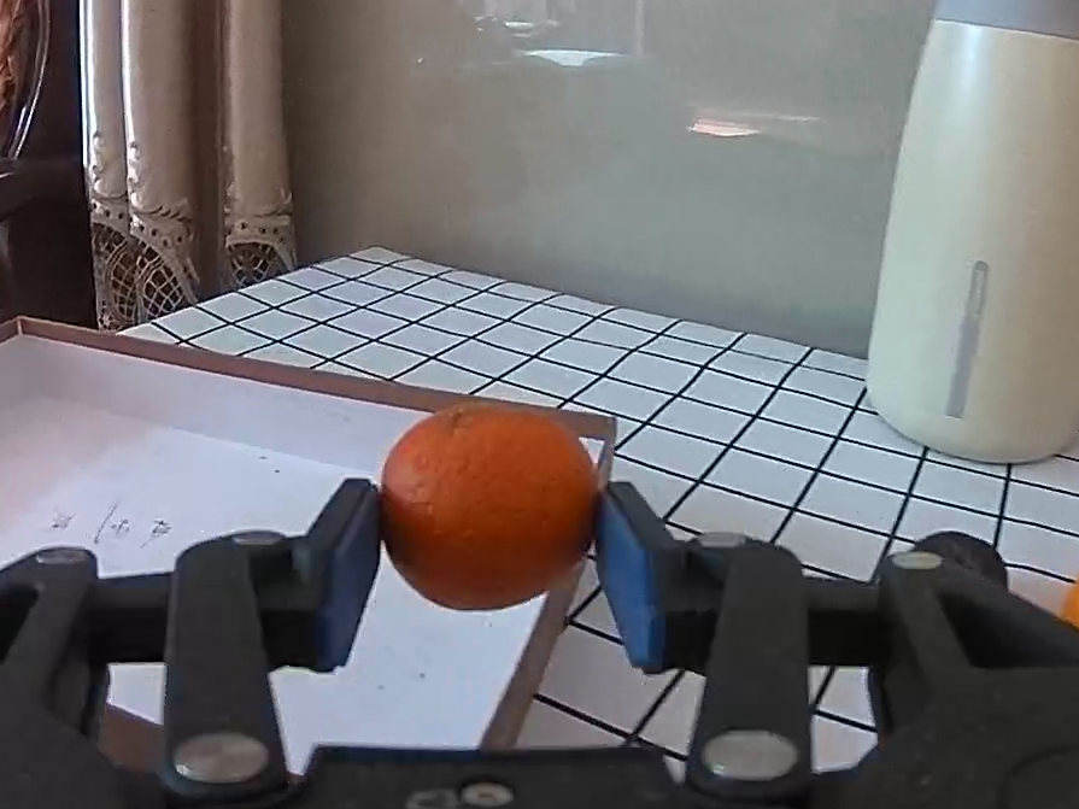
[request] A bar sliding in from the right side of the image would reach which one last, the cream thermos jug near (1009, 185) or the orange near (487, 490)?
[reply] the orange
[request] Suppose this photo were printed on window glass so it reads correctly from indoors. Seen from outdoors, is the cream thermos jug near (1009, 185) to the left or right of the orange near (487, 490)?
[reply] left
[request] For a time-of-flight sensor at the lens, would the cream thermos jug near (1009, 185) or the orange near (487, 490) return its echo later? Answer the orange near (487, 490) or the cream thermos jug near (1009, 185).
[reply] the cream thermos jug
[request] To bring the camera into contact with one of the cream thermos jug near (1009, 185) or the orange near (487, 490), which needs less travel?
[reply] the orange
